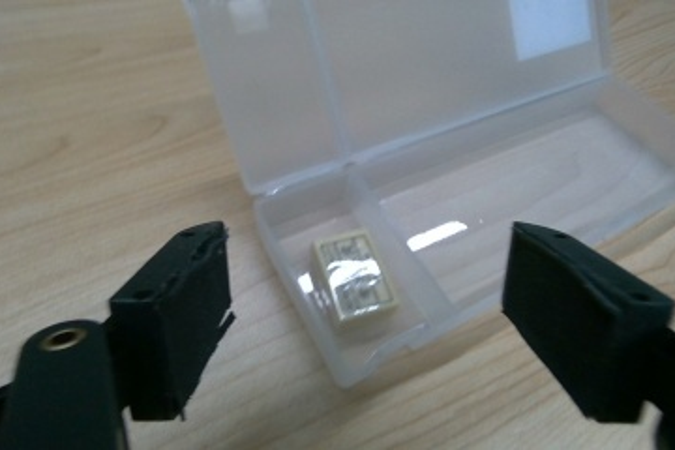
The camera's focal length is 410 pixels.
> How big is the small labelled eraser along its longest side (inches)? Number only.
1.3
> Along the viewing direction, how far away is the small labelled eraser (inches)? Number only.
6.1
